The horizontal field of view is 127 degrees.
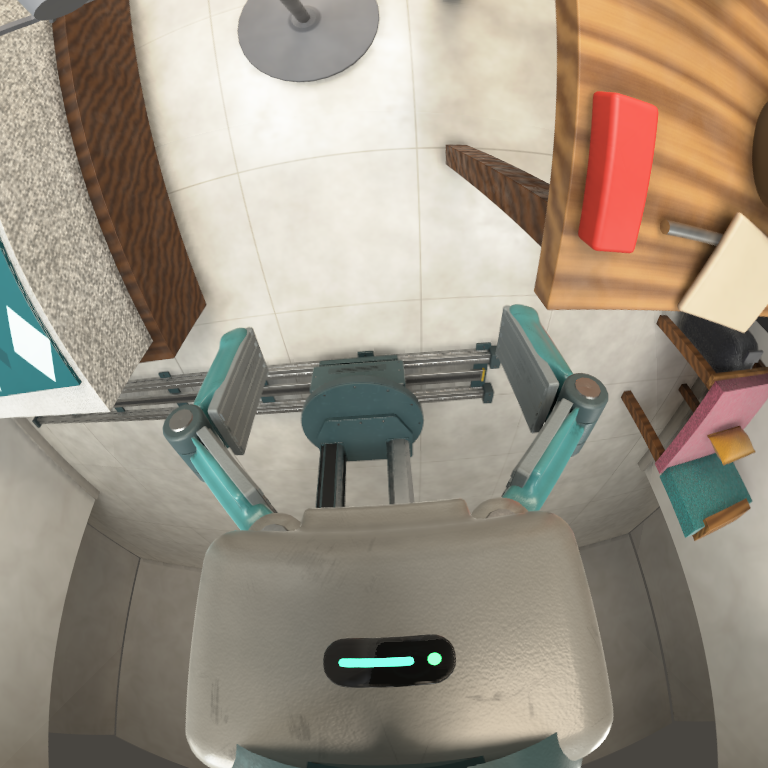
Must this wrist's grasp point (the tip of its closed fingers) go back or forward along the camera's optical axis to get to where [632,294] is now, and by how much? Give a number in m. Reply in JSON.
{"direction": "forward", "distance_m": 0.175}

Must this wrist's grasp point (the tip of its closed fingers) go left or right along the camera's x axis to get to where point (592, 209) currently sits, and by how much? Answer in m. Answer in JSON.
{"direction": "right", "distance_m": 0.176}

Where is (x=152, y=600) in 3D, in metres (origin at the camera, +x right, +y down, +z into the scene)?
(-3.100, 2.899, 3.286)

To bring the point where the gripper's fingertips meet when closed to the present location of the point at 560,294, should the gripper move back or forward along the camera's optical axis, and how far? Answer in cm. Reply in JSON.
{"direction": "forward", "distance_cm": 17.9}

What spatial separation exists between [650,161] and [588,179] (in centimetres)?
6.0

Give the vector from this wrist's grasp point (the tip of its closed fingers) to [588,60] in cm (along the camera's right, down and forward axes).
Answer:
(16.2, -23.5, 1.7)

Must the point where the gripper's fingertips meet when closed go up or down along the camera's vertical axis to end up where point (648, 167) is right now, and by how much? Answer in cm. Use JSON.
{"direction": "up", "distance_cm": 15.6}

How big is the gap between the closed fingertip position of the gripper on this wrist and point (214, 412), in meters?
0.068

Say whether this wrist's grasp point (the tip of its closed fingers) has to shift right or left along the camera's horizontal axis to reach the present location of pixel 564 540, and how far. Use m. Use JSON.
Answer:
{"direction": "right", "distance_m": 0.033}

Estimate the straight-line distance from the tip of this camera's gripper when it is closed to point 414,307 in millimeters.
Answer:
1055

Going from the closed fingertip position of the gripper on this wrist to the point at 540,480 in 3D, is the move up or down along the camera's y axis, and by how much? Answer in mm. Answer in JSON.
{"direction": "down", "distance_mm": 42}

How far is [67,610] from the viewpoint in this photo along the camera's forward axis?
2.142 m

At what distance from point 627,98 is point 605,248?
13.2 cm

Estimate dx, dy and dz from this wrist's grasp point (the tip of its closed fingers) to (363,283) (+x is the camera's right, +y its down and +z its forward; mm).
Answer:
(-64, -305, 950)

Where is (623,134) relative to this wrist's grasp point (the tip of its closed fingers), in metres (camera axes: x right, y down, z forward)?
(0.182, -0.169, 0.034)

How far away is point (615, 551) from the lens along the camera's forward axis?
3.415 metres

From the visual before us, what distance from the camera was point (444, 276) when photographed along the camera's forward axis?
107.5 centimetres

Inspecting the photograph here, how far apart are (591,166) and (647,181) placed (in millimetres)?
51

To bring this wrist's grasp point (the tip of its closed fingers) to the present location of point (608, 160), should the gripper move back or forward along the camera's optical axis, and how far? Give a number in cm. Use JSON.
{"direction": "forward", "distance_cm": 5.3}

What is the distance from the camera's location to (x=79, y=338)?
0.529m
